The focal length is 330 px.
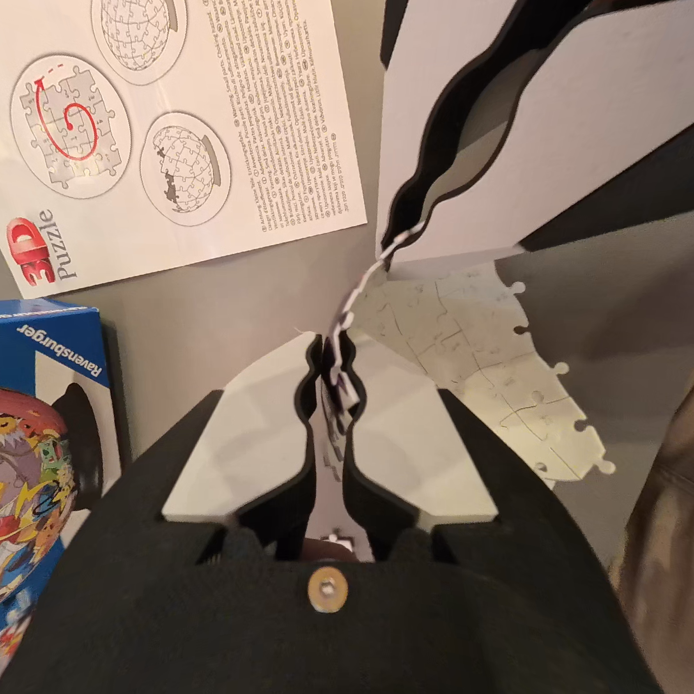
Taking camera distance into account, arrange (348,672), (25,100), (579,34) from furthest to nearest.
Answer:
(25,100), (579,34), (348,672)

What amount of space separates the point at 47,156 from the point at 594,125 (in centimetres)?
23.8

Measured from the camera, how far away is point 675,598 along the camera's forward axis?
0.765 ft

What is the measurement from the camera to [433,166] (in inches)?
3.89

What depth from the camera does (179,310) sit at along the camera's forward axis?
0.191m

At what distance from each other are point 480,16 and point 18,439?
0.230 metres

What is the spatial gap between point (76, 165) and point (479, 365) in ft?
0.768

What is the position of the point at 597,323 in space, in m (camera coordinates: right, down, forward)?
(0.132, -0.012, 0.182)

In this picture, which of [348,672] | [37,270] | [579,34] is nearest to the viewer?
[348,672]

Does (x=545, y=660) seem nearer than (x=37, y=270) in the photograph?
Yes

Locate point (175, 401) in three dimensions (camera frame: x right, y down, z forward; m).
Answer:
(-0.110, 0.035, 0.206)

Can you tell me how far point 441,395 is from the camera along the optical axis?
0.298 feet

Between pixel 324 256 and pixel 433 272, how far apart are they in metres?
0.080

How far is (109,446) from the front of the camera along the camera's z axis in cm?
19.5

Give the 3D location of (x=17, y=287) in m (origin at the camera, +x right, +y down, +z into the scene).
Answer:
(-0.199, -0.035, 0.191)

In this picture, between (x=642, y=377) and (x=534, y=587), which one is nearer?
(x=534, y=587)

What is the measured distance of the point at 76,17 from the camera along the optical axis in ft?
0.512

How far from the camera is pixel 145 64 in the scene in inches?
6.23

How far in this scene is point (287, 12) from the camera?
15.3 cm

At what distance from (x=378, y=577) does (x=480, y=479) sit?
32 millimetres

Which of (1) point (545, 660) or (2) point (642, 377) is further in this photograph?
(2) point (642, 377)

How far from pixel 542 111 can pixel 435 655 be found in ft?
0.305

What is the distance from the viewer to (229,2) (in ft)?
0.500
